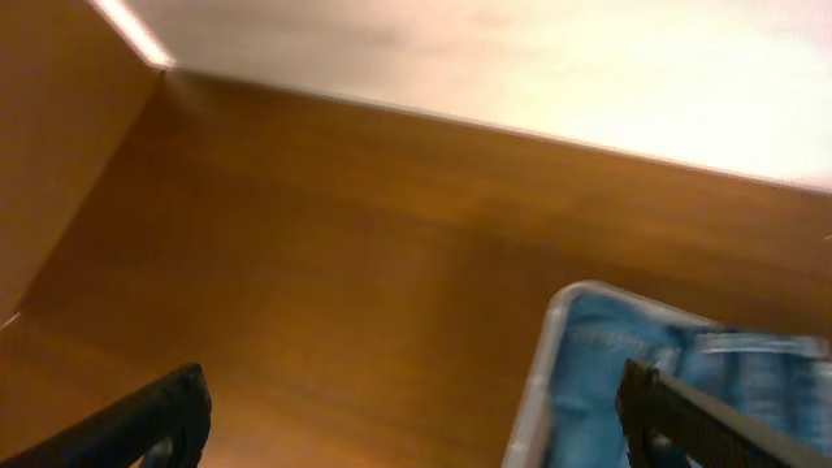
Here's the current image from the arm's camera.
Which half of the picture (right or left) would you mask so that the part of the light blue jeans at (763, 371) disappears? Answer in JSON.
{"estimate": "right"}
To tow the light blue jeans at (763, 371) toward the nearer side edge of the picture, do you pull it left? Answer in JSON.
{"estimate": "no"}
